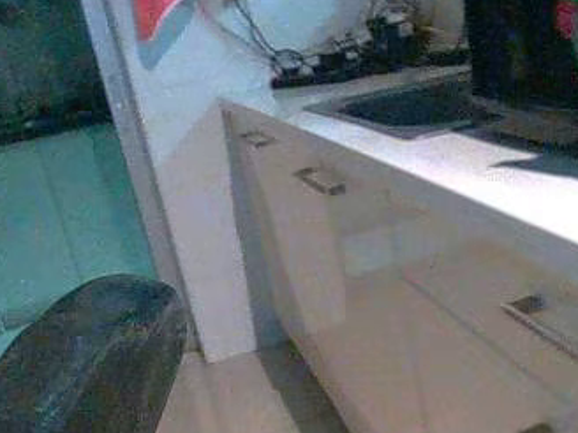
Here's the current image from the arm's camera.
I'd like the distance from the camera to the spot at (66,315). Give it in cm. The z-distance from the camera to the spot at (66,315) is 8.3 centimetres.
How far into the scene is the spot at (480,88), counting from the camera? Give it in cm. Seen from the camera, the spot at (480,88) lies at a depth of 83.1 centimetres.
What distance separates the spot at (106,282) from the spot at (531,233)? Give it in cm. The spot at (531,233) lies at a distance from the spot at (106,282) of about 47.7 centimetres.
